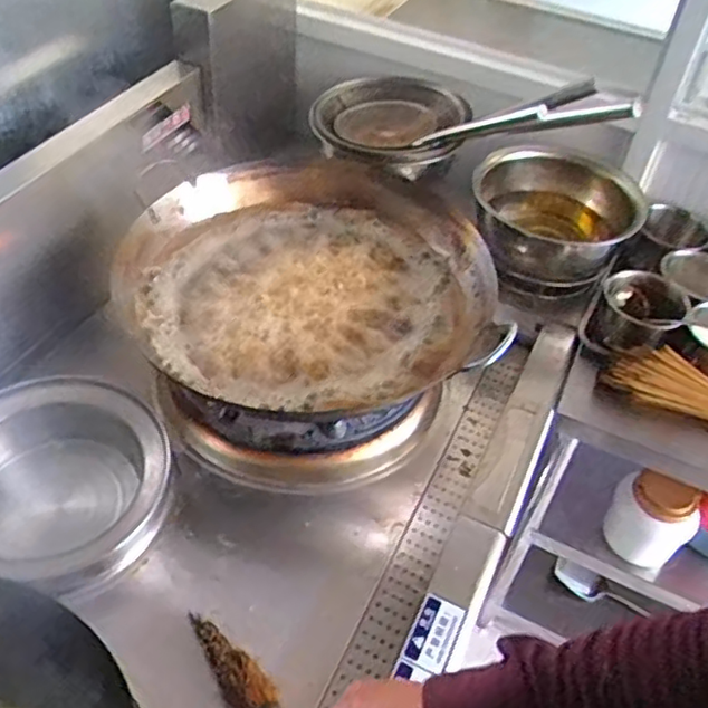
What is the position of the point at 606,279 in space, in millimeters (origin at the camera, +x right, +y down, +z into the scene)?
(419, -123, 1209)

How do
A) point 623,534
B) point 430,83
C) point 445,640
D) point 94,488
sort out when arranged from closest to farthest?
point 445,640 → point 94,488 → point 623,534 → point 430,83

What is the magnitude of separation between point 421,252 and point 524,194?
31.6 centimetres

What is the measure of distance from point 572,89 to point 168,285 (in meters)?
0.777

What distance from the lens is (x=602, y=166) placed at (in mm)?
1282

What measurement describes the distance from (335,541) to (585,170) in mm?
785

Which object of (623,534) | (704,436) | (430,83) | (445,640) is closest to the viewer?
(445,640)

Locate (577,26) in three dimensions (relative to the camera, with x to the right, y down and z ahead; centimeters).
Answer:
(64.7, -94.7, 210.8)

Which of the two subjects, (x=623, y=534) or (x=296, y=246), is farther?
(x=623, y=534)

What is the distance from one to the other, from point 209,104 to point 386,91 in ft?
1.116

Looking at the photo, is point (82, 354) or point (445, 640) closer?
point (445, 640)

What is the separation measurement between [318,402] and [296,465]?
0.131 metres

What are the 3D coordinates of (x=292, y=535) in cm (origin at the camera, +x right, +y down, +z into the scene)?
(-8.7, 25.4, 102.2)

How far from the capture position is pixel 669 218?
1314 millimetres

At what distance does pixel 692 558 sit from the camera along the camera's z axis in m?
1.293

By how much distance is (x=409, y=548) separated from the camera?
0.966 metres

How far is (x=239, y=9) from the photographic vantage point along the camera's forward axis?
4.335 feet

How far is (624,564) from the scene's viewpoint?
1277 mm

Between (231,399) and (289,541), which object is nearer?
(231,399)

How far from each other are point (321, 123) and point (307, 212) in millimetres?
220

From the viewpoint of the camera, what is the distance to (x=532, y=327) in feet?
4.045

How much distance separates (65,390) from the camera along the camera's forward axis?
37.77 inches

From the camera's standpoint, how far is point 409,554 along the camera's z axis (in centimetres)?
96.0
